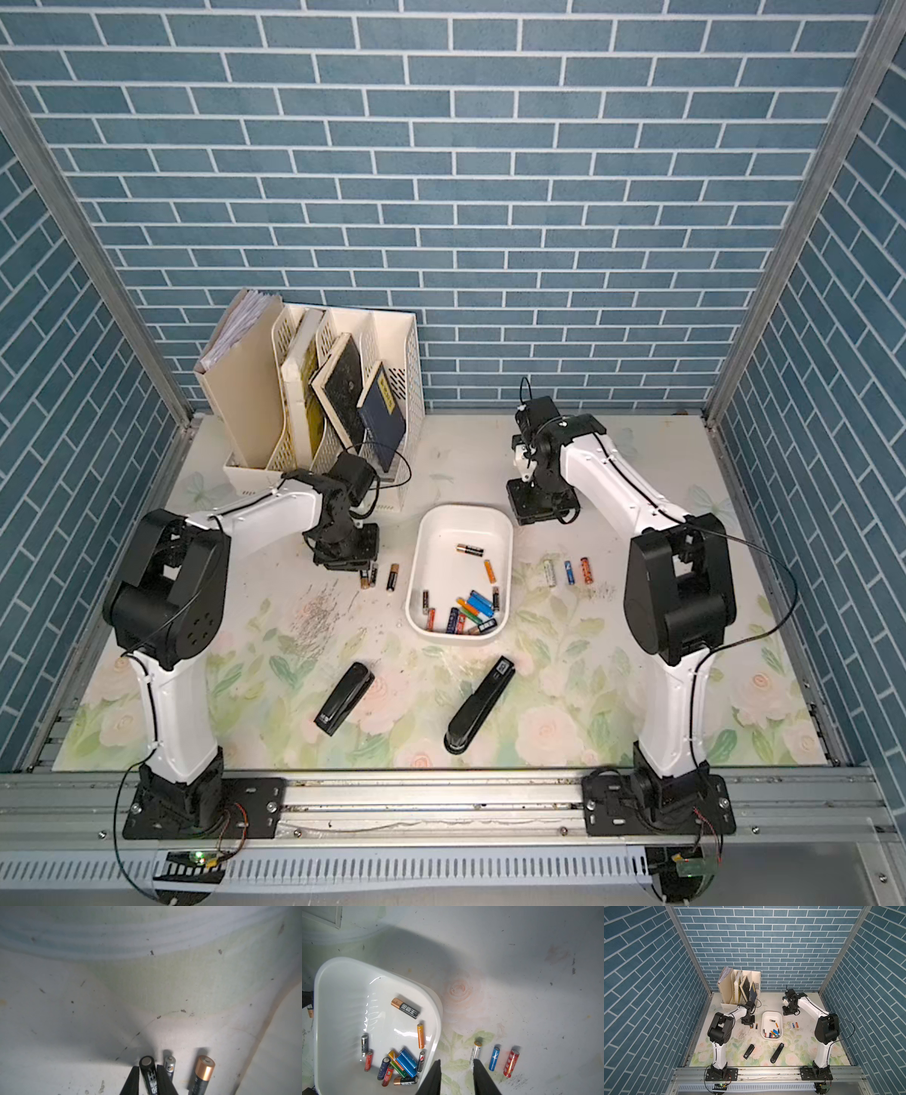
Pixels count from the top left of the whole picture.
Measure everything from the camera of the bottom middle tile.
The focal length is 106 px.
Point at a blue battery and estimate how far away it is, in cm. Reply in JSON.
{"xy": [495, 1058], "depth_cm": 19.4}
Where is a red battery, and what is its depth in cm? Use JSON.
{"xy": [511, 1062], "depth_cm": 19.0}
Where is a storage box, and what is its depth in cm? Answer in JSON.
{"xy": [437, 1020], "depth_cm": 12.7}
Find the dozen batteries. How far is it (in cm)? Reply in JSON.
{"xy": [403, 1062], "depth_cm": 21.0}
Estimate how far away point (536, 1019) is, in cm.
18.1
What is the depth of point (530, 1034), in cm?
18.8
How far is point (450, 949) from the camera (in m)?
0.170
